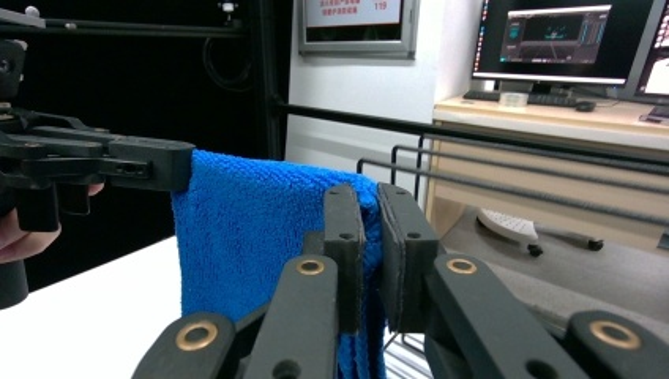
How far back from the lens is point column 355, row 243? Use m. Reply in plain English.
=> That's 0.08 meters.
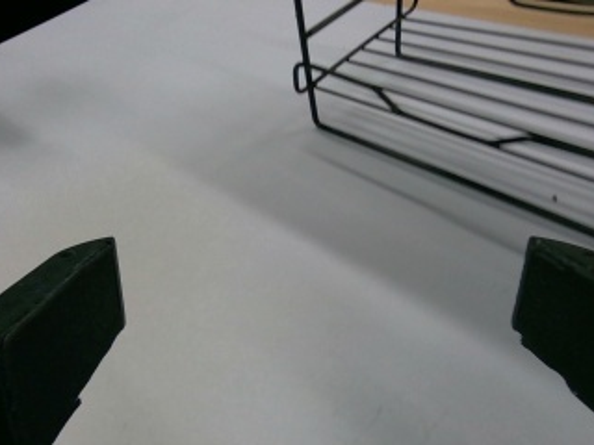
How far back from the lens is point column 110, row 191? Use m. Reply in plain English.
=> That's 0.28 meters.
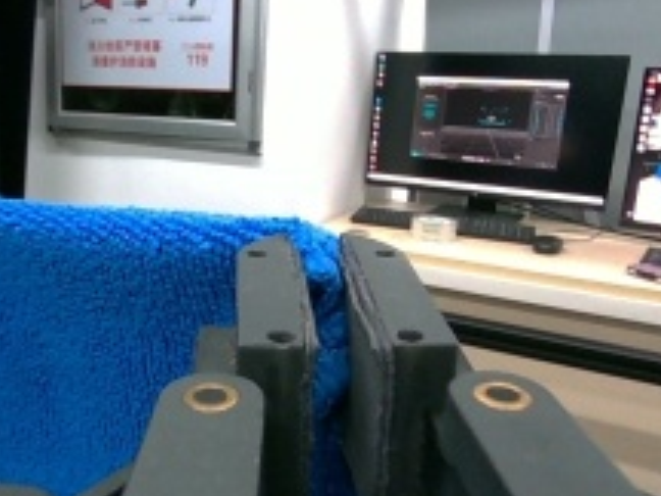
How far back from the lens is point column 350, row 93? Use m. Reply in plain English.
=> That's 1.76 meters.
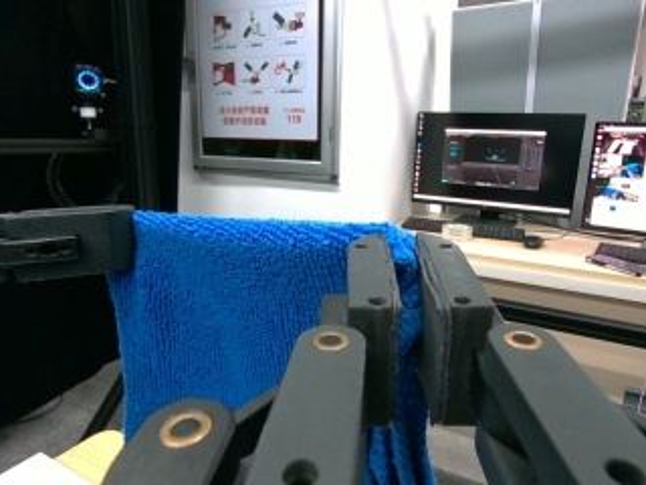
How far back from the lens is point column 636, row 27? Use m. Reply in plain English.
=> That's 1.45 meters.
